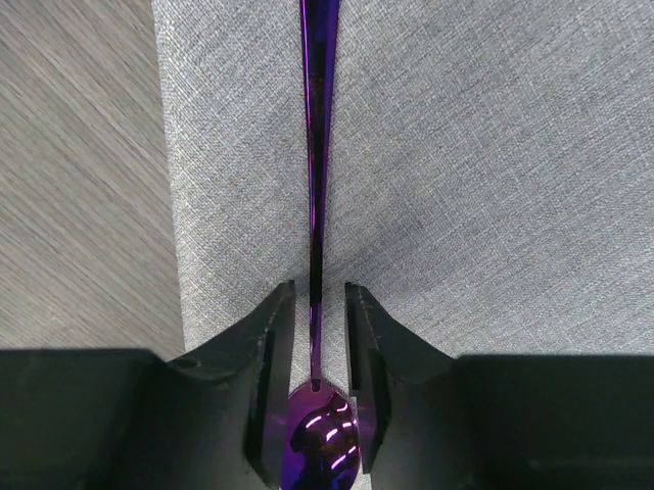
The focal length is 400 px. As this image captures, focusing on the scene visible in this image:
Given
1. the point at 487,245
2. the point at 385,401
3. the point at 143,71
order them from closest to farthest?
1. the point at 385,401
2. the point at 143,71
3. the point at 487,245

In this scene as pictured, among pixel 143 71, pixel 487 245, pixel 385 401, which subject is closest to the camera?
pixel 385 401

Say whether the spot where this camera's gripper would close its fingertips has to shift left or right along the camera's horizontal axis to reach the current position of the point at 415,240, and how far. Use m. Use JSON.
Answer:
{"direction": "right", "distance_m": 0.034}

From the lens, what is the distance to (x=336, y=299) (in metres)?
0.156

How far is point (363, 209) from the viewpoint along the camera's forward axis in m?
0.140

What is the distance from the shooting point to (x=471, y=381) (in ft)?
0.112

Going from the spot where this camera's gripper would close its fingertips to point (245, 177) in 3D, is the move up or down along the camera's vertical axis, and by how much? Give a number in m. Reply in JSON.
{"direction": "up", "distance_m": 0.041}

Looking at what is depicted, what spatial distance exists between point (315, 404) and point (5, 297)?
132 millimetres

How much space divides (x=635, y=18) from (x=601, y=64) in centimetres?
1.4

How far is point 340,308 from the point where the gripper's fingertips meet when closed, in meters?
0.013

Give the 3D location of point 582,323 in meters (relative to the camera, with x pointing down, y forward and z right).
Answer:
(0.031, 0.158, 0.101)

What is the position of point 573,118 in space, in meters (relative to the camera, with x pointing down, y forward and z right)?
(-0.040, 0.127, 0.079)

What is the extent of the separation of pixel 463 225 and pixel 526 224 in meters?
0.023

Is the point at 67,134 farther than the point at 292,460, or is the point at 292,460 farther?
the point at 292,460

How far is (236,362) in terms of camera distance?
0.073m

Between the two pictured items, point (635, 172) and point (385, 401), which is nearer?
point (385, 401)

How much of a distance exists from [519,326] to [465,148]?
77mm

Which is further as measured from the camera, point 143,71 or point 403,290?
point 403,290

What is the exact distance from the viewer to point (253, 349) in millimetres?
82

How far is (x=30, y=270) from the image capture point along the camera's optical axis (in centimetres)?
15.3

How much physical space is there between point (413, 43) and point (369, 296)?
0.078 meters

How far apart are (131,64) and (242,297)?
86mm

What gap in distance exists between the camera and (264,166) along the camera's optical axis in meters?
0.135

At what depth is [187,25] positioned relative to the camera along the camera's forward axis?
0.372 ft

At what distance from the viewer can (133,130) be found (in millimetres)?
131

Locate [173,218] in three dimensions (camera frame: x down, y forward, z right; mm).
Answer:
(-9, 135, -53)

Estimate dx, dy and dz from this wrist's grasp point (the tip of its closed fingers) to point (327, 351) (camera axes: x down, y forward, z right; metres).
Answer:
(0.026, 0.016, 0.002)
